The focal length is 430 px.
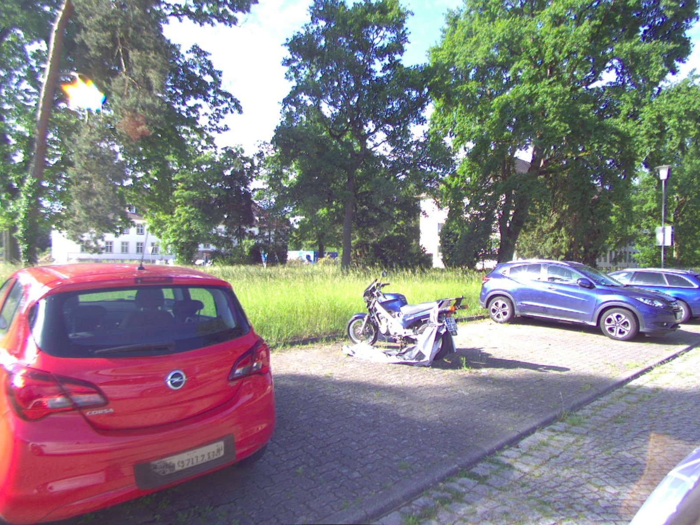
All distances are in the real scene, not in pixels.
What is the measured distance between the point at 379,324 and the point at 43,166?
25.0 m

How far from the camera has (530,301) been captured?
10550 mm

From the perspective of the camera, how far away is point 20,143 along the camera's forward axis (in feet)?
71.0

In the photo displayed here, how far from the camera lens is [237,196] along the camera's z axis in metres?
49.5

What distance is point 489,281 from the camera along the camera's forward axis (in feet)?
37.3

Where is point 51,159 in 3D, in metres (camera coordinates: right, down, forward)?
(-16.15, -5.38, 22.87)

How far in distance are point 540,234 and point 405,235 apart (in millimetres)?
20059

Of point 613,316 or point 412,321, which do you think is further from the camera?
point 613,316

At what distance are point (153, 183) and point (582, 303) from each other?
25.5 meters

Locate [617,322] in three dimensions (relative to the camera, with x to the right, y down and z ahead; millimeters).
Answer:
(5572, 1193, 9283)

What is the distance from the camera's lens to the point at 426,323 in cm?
672

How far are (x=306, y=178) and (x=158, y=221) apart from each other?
2996 cm

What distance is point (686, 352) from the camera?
26.8ft

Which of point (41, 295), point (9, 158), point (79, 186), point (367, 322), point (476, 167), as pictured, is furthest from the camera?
point (476, 167)

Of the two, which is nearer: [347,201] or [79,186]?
[79,186]

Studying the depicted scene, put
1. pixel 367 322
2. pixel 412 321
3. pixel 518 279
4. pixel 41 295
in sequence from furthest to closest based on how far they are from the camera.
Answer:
pixel 518 279 → pixel 367 322 → pixel 412 321 → pixel 41 295

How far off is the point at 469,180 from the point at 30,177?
34313 millimetres

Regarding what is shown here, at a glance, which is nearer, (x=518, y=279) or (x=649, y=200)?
(x=518, y=279)

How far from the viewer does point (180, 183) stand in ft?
156

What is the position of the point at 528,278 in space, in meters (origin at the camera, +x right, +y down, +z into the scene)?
(4.32, 0.36, 10.72)

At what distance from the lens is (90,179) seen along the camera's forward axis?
1832cm

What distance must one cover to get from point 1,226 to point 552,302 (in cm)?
2678

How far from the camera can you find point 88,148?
681 inches
